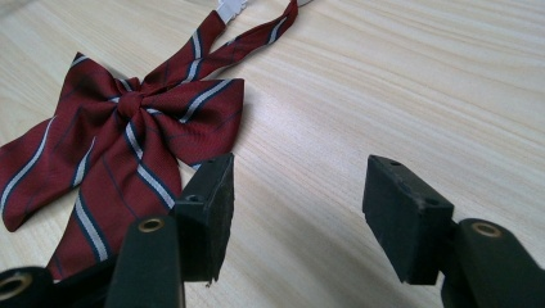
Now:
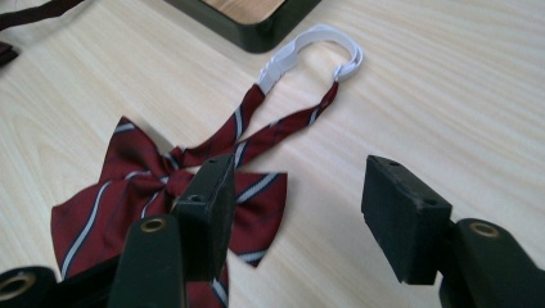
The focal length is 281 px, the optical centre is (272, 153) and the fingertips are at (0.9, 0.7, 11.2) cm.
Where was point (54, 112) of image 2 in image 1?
[16, 68]
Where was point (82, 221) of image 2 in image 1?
[30, 153]
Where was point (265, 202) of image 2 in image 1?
[219, 105]
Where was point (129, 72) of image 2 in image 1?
[94, 27]
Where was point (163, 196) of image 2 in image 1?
[115, 118]
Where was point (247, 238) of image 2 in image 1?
[200, 147]
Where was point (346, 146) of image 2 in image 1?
[309, 58]
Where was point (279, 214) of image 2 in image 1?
[236, 119]
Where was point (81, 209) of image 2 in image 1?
[30, 143]
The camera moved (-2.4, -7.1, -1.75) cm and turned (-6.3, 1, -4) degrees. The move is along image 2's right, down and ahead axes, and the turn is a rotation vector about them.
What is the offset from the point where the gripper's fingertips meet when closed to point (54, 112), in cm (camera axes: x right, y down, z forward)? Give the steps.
In image 1: (16, 68)
Lens distortion: small
Corrected for the turn = (16, 68) rotated by (6.3, -1, 4) degrees = (3, 12)
Shift in y = 12 − 112 = -100 px
Pixels from centre = 12 − 153 = -141 px
Depth = (focal length × move down − pixels from centre × move ahead) / shift = (281 × (-7.1) − (-141) × (-1.75)) / (-100) = (-1995.1 − 246.75) / (-100) = -2241.85 / (-100) = 22.4 cm
Right of the camera ≈ -17.6 cm
Down from the camera ≈ -3.4 cm
Offset = (right, down, depth) − fingertips = (-17.6, -3.4, 22.4) − (0.9, 0.7, 11.2) = (-18.5, -4.1, 11.2) cm
Would the fingertips close on that exact spot? no
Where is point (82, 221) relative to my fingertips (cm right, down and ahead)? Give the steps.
In image 1: (30, 153)
Lens distortion: small
Corrected for the turn = (30, 153) rotated by (6.3, -1, 4) degrees = (21, 104)
Shift in y = 104 − 221 = -117 px
Pixels from centre = 104 − 153 = -49 px
Depth = (focal length × move down − pixels from centre × move ahead) / shift = (281 × (-7.1) − (-49) × (-1.75)) / (-117) = (-1995.1 − 85.75) / (-117) = -2080.85 / (-117) = 17.8 cm
Right of the camera = (x − centre x) × depth / focal length = (82 − 272) × 17.8 / 281 = -12.0 cm
Down from the camera = (y − centre y) × depth / focal length = (221 − 153) × 17.8 / 281 = 4.3 cm
Offset = (right, down, depth) − fingertips = (-12.0, 4.3, 17.8) − (0.9, 0.7, 11.2) = (-12.9, 3.6, 6.6) cm
Would the fingertips close on that exact spot? no
